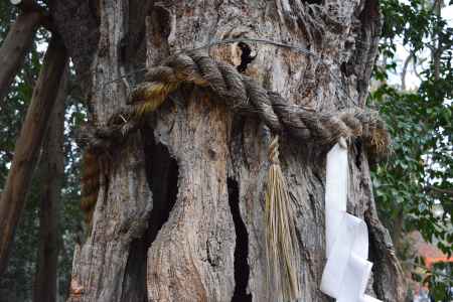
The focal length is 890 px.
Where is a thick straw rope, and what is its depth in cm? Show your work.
Position in the image: (239, 103)
Endpoints: (85, 127), (384, 124)
Size in the image = sqrt((384 - 85)^2 + (127 - 124)^2) = 299 px
Real size: about 125.0 cm
Depth = focal length * real size / size in the image = 890 * 125.0 / 299 = 372.1 cm
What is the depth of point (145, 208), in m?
4.044
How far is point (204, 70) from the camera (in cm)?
369.4
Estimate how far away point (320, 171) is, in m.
3.931
